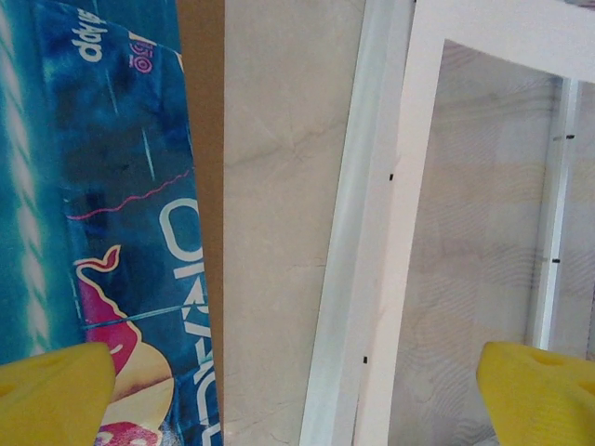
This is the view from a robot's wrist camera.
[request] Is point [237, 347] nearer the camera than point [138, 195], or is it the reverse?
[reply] Should be point [138, 195].
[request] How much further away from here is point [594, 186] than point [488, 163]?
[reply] Looks like 0.209 metres.
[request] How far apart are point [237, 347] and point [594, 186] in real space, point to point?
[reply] I get 0.629 metres.
